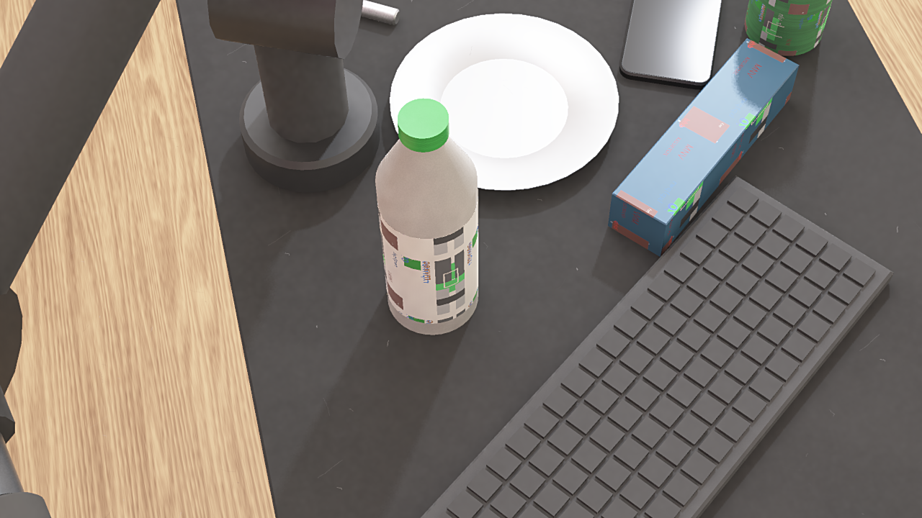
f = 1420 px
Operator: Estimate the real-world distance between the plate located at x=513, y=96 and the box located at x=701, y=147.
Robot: roughly 6.1 inches
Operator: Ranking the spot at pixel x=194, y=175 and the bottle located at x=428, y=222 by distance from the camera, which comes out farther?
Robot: the spot at pixel x=194, y=175
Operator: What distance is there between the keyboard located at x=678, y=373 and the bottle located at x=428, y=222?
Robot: roughly 8.0 inches
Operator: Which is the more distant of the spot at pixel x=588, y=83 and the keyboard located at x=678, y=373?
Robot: the spot at pixel x=588, y=83
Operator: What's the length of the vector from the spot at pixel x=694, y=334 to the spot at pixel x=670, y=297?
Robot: roughly 1.3 inches
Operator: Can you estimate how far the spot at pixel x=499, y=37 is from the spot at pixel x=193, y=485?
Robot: roughly 32.2 inches
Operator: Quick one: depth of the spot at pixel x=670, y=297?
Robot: roughly 37.7 inches
